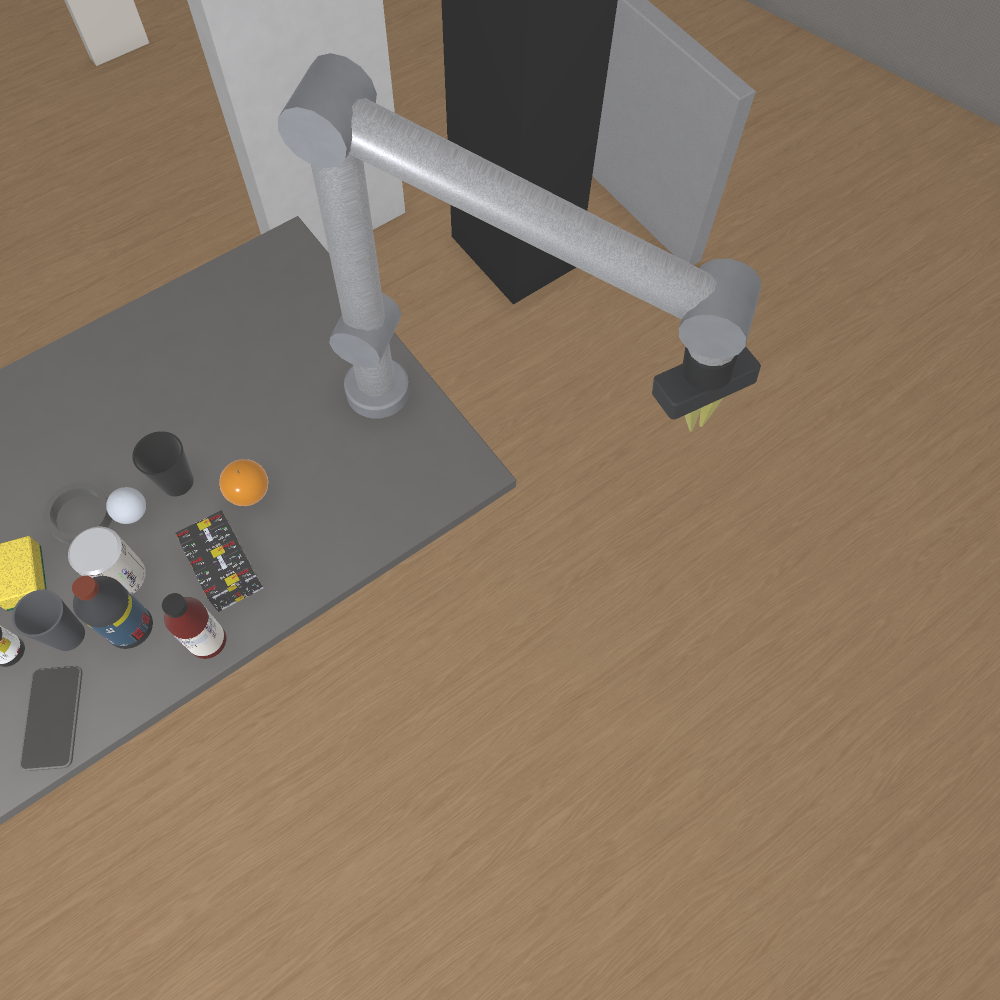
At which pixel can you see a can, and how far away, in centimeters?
[106,557], 127.8 centimeters

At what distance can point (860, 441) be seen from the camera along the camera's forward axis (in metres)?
2.501

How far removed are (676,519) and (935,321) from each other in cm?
104.1

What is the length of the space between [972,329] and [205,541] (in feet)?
7.608

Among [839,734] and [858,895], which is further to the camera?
[839,734]

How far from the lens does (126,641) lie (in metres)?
1.309

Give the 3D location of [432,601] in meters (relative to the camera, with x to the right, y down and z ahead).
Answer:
(-0.169, 0.254, 2.280)

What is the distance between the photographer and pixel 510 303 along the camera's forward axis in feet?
8.797

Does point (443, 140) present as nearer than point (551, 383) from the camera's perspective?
Yes

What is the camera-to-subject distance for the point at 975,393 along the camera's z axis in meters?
2.575

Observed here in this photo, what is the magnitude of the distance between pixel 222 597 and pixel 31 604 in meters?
0.256

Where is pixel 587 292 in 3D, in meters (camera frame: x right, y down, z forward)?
(0.259, -0.615, 2.704)

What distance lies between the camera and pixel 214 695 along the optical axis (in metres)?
2.169

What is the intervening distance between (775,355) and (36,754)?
6.945 feet

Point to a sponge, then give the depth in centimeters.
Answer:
(20, 570), 134.1 centimeters

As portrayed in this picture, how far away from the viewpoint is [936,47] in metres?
2.975

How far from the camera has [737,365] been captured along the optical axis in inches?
47.28

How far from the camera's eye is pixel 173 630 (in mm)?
1223

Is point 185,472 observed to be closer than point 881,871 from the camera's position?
Yes
